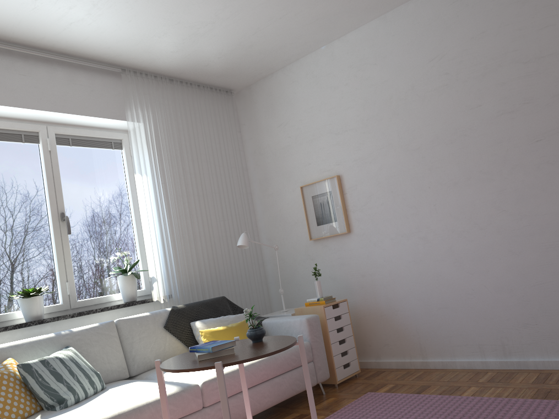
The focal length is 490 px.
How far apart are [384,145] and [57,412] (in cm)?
303

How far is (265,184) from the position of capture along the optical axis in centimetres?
500

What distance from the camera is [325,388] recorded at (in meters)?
3.83

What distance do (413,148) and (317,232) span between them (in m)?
1.17

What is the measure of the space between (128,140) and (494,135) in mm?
3037

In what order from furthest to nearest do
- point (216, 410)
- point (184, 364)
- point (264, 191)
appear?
1. point (264, 191)
2. point (216, 410)
3. point (184, 364)

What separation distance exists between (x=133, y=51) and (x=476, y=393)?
140 inches

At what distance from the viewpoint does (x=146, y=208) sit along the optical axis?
4037mm

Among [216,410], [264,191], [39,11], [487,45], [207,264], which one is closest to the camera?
[216,410]

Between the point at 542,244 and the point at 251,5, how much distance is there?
2.66 meters

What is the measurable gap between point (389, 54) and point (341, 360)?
2523 millimetres

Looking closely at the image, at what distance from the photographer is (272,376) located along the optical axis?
128 inches

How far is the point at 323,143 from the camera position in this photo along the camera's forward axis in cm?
452

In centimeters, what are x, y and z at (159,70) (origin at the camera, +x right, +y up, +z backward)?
(-107, 124, -437)

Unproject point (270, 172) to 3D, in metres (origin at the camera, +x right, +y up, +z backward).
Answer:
(-0.09, 0.38, -4.95)

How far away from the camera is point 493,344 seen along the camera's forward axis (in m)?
3.57

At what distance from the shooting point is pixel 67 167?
3955mm

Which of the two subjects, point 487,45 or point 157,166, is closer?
point 487,45

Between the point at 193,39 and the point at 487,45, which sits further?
the point at 193,39

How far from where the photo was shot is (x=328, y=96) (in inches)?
176

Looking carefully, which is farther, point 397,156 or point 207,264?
point 207,264

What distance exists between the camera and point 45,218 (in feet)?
12.3

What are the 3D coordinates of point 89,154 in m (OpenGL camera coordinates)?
(-1.60, 0.46, -4.12)
